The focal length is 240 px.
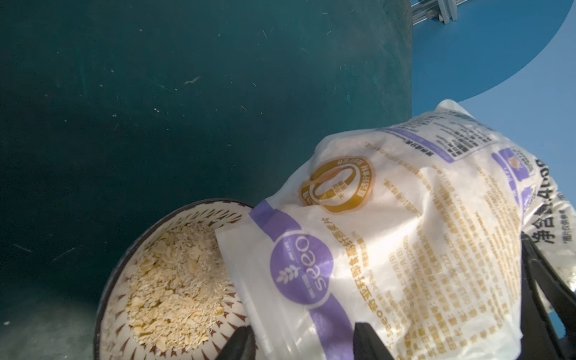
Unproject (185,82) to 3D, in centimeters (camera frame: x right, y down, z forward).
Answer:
(-7.4, -6.6, 18.4)

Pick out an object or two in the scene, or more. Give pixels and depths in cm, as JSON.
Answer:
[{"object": "bowl", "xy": [112, 334], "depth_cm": 10.9}]

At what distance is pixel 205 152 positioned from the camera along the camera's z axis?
0.635 ft

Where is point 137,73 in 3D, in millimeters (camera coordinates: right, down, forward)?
(-95, -63, 163)

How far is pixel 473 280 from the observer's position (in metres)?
0.100

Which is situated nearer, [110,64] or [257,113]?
[110,64]

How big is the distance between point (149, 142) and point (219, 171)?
5.2 centimetres

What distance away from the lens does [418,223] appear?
0.355 ft

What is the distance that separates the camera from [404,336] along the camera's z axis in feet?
0.326

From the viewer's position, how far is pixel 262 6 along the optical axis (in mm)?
241

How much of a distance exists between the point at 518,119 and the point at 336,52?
1.556ft

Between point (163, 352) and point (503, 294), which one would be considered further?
point (163, 352)

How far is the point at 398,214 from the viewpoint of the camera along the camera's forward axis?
10.8 cm

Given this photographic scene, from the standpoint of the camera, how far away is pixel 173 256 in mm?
141

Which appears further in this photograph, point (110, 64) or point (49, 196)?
point (110, 64)

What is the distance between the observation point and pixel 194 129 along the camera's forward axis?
0.188 m

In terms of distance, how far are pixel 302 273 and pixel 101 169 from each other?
0.131m

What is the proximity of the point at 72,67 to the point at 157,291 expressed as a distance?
0.123m
